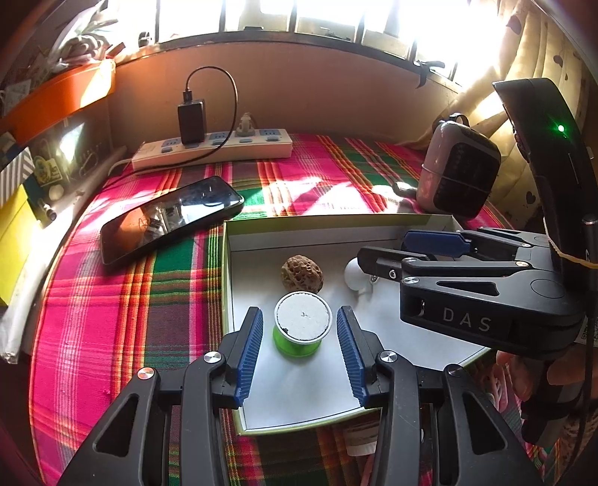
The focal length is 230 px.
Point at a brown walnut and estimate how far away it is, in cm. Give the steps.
Pixel: (302, 273)
Endpoints: (280, 272), (323, 275)
Apparent span = √((323 − 280)² + (275 − 272)²) = 43 px
Real span ≈ 3.0 cm
Depth = focal length × real span ÷ apparent span = 230 × 3.0 ÷ 43 = 16.0 cm
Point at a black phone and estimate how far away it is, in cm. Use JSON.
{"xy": [170, 219], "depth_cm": 20.1}
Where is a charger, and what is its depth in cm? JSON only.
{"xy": [213, 150], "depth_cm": 29.0}
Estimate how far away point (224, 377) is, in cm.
7.2
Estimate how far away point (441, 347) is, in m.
0.15
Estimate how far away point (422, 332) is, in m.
0.16
